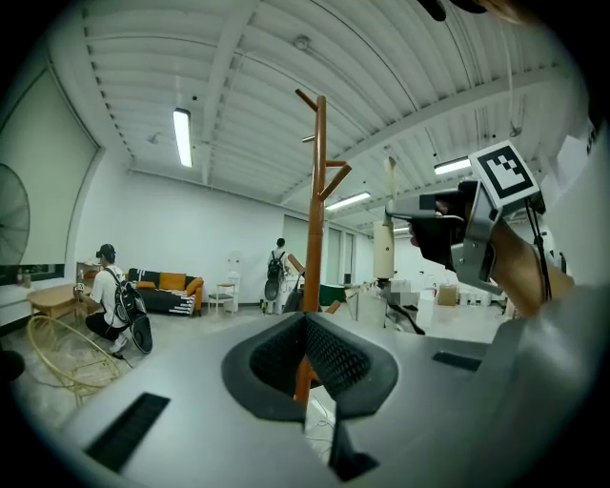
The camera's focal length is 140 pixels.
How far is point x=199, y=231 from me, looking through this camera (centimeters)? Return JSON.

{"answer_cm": 412.0}

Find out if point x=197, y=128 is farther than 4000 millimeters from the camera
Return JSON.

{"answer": false}

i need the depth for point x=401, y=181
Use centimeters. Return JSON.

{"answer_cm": 371.9}

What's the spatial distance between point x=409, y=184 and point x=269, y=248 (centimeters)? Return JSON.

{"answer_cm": 540.2}

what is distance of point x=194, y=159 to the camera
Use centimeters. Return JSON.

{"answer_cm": 307.5}

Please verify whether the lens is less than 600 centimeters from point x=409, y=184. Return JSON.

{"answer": true}

